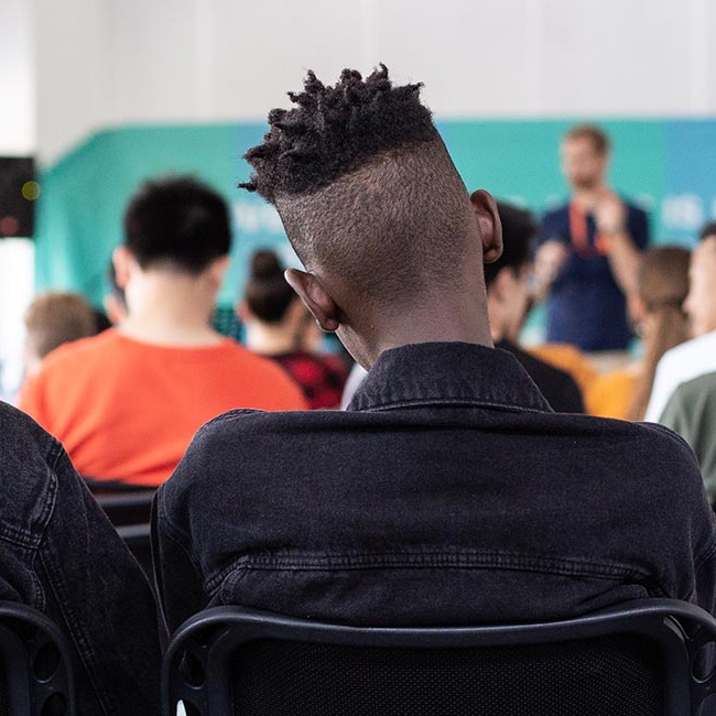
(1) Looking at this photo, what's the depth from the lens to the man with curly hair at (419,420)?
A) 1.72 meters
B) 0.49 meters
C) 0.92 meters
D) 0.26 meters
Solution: A) 1.72 meters
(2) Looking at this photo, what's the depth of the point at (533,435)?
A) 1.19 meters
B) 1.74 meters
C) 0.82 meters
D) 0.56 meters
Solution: B) 1.74 meters
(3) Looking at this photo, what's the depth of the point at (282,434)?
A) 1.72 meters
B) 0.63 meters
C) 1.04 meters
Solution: A) 1.72 meters
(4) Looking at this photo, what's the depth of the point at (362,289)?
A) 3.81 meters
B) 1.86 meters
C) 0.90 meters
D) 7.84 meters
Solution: B) 1.86 meters
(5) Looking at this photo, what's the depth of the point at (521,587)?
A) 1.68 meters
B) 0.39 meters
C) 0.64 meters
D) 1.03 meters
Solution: A) 1.68 meters
